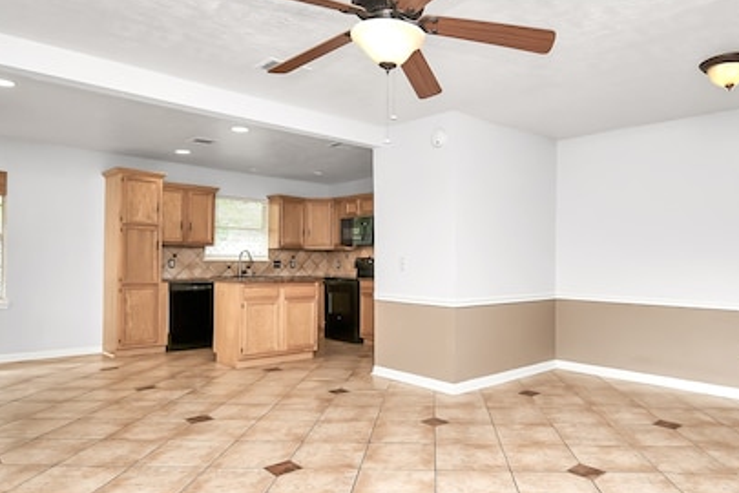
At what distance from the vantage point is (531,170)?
16.9ft

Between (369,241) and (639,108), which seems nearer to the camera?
(639,108)

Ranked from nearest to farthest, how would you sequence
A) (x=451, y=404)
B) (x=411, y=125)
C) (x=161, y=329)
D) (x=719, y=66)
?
(x=719, y=66)
(x=451, y=404)
(x=411, y=125)
(x=161, y=329)

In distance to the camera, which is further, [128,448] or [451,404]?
[451,404]

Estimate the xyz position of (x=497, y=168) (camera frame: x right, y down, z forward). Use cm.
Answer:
(124, -74, 481)

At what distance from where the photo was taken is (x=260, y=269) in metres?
8.26

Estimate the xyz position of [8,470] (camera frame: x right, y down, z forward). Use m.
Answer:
(-1.94, 1.22, 3.03)

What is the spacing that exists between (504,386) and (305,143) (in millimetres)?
3380

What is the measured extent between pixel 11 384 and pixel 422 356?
380 cm

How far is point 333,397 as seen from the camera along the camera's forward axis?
14.4 ft

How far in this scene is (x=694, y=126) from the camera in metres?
4.41

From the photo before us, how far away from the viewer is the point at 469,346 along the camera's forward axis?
4538 millimetres

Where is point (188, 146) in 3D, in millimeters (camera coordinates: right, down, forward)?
(-2074, -1164, 6418)

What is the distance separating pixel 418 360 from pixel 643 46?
3.12 m

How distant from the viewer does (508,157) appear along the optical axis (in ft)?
16.1

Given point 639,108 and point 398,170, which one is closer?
point 639,108

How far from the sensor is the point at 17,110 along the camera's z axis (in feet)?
17.0

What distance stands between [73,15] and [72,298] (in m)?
4.50

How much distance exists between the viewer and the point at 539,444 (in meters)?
3.12

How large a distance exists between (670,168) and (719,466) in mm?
2883

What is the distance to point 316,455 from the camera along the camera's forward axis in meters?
3.06

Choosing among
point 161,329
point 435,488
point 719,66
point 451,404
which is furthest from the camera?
point 161,329

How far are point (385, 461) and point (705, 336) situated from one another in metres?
3.24
